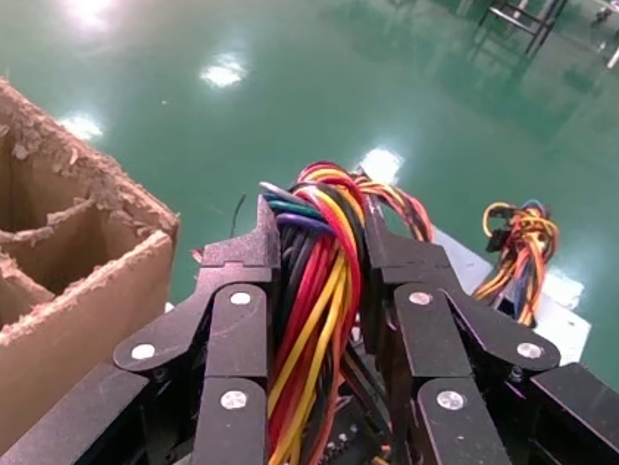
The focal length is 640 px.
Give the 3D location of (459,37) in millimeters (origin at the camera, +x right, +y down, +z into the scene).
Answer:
(880, -1151, 3794)

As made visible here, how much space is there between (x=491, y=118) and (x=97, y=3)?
1.931m

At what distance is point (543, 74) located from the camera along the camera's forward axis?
3.811 metres

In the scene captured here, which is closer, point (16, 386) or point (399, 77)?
point (16, 386)

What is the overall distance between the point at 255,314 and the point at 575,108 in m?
3.857

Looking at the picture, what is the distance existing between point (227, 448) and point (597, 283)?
8.668 ft

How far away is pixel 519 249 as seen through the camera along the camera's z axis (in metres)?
0.507

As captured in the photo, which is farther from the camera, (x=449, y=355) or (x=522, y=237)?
(x=522, y=237)

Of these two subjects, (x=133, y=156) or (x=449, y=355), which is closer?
(x=449, y=355)

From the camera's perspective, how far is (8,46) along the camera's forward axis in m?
2.281

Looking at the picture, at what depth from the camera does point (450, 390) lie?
97mm

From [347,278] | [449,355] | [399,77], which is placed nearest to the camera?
[449,355]

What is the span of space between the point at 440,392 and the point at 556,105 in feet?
12.360

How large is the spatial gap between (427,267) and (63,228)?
375 millimetres

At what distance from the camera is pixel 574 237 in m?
2.668

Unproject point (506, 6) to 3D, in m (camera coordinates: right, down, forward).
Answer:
(1.224, -1.409, 4.011)

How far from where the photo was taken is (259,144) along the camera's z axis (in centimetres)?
238.8

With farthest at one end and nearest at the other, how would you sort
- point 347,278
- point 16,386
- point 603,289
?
point 603,289
point 16,386
point 347,278

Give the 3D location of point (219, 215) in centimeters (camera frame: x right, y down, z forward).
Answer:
(-28.8, -5.5, 203.9)

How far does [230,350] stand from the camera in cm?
10.5

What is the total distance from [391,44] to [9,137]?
3134mm

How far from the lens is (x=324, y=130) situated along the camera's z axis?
2600 mm

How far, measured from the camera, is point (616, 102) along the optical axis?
152.74 inches
